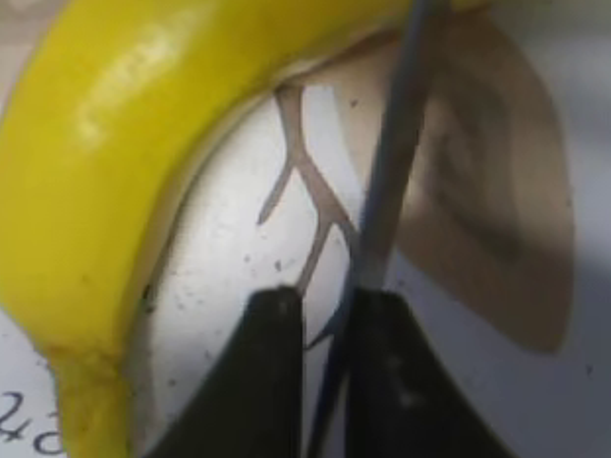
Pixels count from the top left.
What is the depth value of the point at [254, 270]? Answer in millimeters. Around 165 millimeters
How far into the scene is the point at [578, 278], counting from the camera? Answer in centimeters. Around 16.0 centimeters
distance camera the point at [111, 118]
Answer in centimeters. Around 13.2 centimeters
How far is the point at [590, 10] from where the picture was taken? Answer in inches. Around 6.0 inches
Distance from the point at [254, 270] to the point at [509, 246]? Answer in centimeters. Around 4.3 centimeters
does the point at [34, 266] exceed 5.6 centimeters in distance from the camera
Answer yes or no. Yes
